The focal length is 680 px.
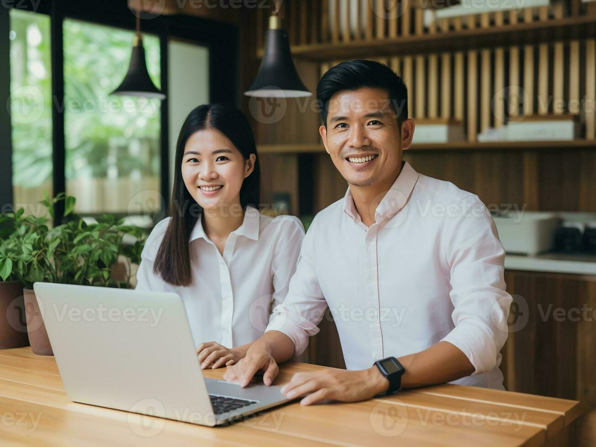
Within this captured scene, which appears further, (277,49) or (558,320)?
(558,320)

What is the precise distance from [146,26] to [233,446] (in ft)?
10.7

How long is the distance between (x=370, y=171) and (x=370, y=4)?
218 centimetres

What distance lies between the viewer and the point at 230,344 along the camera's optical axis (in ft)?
6.63

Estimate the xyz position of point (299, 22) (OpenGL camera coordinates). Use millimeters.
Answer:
(8, 1195, -4047)

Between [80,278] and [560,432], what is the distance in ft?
4.05

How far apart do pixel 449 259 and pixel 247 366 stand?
56 cm

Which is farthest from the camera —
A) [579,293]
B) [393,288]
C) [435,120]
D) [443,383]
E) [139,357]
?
[435,120]

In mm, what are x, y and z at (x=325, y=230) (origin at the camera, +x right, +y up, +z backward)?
(76, -18, -1854)

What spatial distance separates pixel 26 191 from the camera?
3467mm

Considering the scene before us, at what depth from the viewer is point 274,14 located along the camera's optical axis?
7.40ft

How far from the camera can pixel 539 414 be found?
113 cm

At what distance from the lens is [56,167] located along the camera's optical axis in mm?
3363

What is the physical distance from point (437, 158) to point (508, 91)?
52cm

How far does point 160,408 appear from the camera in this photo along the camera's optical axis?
1145 mm

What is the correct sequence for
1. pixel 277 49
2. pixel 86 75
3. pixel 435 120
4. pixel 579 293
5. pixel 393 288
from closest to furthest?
pixel 393 288, pixel 277 49, pixel 579 293, pixel 435 120, pixel 86 75

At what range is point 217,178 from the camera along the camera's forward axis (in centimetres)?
200

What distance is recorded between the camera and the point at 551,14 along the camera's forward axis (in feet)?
10.3

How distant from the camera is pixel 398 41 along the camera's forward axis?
11.3 feet

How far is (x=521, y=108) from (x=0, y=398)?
2.84 metres

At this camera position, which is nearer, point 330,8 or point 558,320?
point 558,320

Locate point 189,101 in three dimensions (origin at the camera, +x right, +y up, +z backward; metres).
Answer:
(-0.68, 0.76, -4.23)
